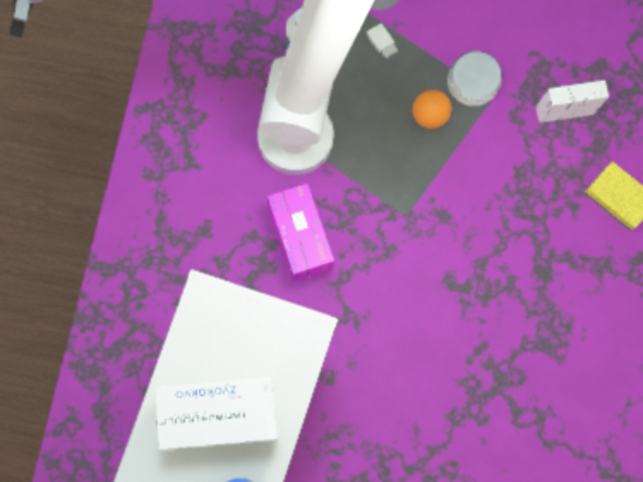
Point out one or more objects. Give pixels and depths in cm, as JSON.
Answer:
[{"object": "box", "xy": [571, 102], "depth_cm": 151.0}, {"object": "sponge", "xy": [621, 196], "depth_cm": 153.3}, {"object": "can", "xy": [475, 78], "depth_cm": 155.9}]

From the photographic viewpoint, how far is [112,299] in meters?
1.491

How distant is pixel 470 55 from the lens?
1.568m

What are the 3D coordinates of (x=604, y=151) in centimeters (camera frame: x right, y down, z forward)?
(45.8, -14.4, 157.6)

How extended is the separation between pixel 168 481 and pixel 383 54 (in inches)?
33.28

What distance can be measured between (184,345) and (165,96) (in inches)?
24.53

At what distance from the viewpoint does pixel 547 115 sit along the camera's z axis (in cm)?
155.4

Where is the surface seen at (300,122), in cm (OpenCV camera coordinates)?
(-3.0, -16.8, 134.6)

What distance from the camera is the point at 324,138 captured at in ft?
5.012

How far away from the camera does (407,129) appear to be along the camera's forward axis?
1.573 m

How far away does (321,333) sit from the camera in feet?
3.565

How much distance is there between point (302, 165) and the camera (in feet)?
4.973

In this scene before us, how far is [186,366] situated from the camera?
107.2 cm
